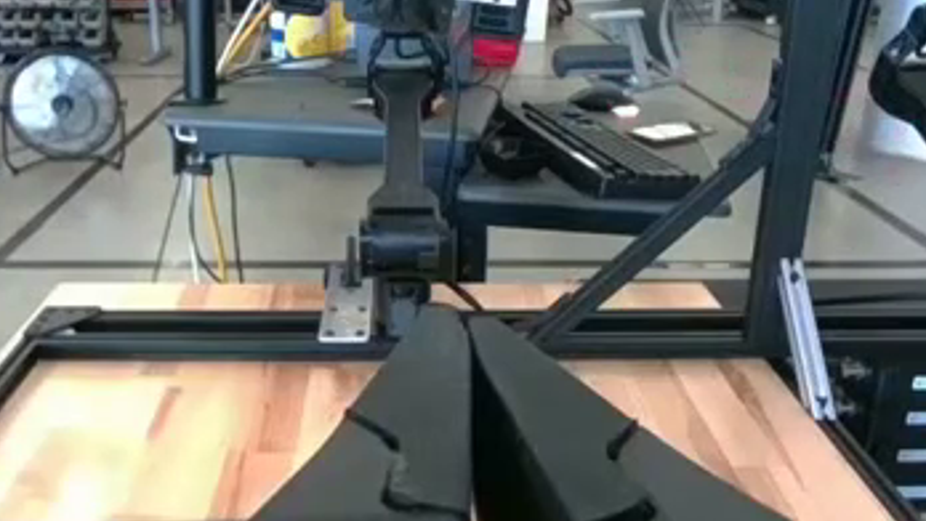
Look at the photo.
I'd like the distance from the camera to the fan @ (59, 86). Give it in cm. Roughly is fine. 258 cm
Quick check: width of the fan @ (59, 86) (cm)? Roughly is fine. 34 cm
